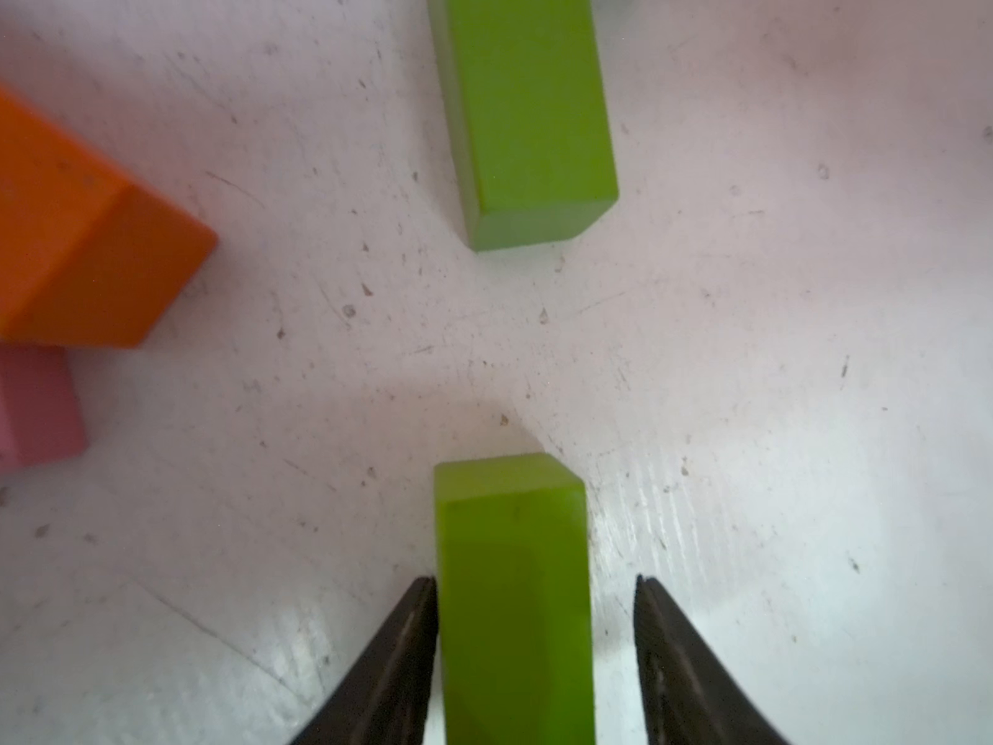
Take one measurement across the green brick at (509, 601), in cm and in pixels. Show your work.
True span ≈ 2.9 cm
Edge pixels: (438, 604), (588, 598)
Apparent span = √((588 − 438)² + (604 − 598)²) = 150 px
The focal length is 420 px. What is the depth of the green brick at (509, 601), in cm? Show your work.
Distance = focal length × true span / apparent span = 420 × 2.9 / 150 = 8.1 cm
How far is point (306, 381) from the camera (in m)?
0.096
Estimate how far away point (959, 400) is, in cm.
14.7
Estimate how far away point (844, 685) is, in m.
0.136
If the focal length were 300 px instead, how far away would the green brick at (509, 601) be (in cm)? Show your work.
Distance = focal length × true span / apparent span = 300 × 2.9 / 150 = 5.8 cm
